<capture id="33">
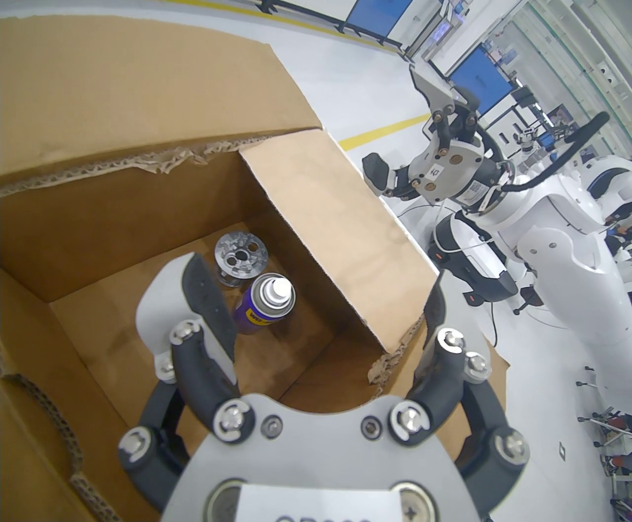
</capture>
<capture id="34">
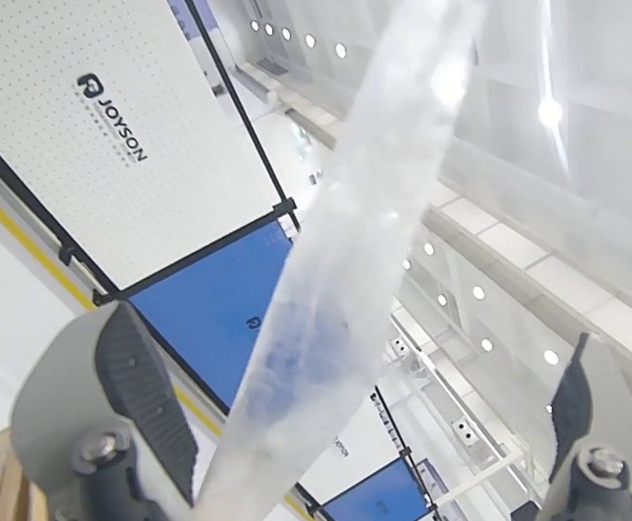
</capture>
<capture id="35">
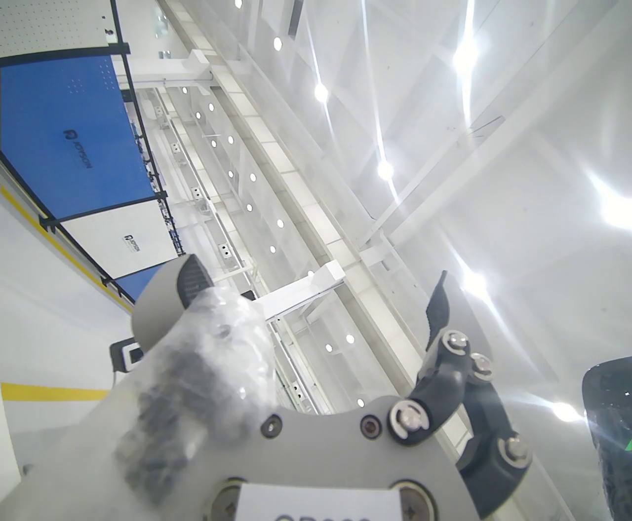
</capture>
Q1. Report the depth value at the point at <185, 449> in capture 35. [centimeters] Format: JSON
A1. {"answer_cm": 6.3}

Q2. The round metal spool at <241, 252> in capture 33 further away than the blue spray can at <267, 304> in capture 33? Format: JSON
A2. {"answer": true}

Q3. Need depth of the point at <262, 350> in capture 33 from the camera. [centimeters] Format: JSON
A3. {"answer_cm": 29.0}

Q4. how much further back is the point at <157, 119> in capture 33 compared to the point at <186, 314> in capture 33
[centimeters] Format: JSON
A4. {"answer_cm": 8.4}

